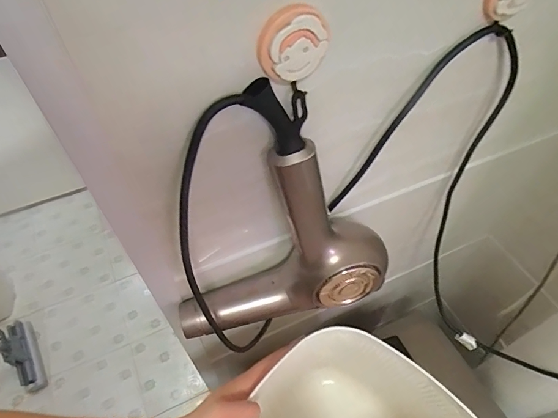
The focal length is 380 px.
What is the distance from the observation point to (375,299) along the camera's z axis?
30.90 inches

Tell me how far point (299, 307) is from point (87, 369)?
135.8 centimetres

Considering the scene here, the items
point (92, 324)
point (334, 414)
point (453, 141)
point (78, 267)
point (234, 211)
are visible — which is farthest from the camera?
point (78, 267)

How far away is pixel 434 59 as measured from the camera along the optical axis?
32.0 cm

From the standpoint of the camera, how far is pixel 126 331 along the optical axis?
151.3cm

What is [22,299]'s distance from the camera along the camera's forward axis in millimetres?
1589

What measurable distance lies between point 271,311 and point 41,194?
187.7cm

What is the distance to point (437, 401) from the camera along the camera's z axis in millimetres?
560

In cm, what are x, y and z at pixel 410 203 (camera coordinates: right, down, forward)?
(17.7, -0.8, 51.0)

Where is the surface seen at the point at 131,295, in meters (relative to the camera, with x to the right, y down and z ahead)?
(-0.615, 0.362, 1.588)

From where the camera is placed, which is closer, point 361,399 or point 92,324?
point 361,399

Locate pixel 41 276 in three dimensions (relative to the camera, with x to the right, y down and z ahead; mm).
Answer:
(-1049, 299, 1681)

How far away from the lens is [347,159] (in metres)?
0.375

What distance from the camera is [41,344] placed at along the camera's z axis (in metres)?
1.471

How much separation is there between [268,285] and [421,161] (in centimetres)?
22.4

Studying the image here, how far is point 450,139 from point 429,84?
12.5 centimetres

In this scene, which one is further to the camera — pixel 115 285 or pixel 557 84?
pixel 115 285

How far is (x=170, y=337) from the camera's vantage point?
1.512 meters

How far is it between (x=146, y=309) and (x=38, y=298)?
0.481 m

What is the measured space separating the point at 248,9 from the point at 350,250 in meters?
0.241

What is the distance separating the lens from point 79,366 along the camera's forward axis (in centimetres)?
143.9

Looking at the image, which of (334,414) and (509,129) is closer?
(509,129)

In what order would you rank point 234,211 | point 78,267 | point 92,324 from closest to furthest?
point 234,211, point 92,324, point 78,267
